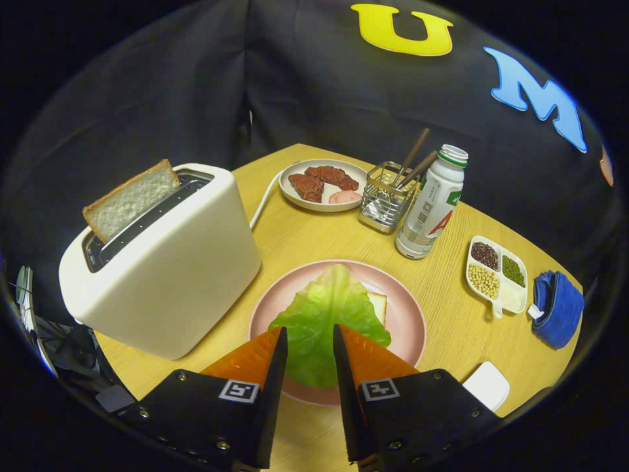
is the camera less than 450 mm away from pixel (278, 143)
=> No
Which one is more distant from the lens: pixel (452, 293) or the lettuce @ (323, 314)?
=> Pixel (452, 293)
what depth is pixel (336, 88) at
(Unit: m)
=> 0.488 m
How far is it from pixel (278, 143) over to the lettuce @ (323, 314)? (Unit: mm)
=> 758 mm
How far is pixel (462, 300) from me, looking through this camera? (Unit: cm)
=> 24.9 cm
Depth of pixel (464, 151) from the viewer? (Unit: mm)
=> 429 mm
